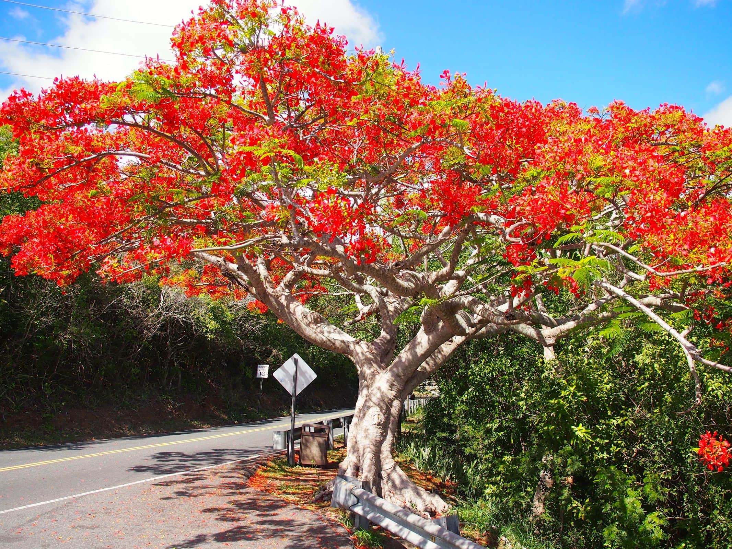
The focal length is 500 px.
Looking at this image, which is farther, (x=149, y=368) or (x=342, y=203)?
(x=149, y=368)

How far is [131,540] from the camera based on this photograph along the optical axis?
528 centimetres

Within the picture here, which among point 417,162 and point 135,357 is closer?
point 417,162

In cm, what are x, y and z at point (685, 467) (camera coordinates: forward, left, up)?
(657, -428, -259)

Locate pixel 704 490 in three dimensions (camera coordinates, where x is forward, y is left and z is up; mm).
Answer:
(6491, -4475, -2855)

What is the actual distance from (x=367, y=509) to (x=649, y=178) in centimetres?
470

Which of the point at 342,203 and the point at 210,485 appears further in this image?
the point at 210,485

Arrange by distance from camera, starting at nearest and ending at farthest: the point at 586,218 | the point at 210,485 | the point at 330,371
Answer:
the point at 586,218, the point at 210,485, the point at 330,371

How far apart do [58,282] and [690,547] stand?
9.77m

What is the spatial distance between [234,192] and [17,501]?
4990 mm

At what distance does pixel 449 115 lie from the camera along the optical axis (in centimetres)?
648

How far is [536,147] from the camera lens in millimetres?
6315

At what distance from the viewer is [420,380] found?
28.9 ft

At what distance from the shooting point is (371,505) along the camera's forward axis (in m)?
5.61

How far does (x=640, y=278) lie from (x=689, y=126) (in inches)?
181

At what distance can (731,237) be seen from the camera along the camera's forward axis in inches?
171

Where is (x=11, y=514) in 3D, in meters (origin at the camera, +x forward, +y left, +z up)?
(6.04, 4.27, -2.90)

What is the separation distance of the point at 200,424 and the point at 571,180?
16.2 metres

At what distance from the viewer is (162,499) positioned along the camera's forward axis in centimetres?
702

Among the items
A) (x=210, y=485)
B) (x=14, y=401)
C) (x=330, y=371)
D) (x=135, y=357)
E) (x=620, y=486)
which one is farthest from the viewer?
(x=330, y=371)

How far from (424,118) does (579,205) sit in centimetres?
240

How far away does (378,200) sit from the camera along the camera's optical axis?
29.4ft

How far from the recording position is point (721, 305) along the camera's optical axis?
5.21 metres
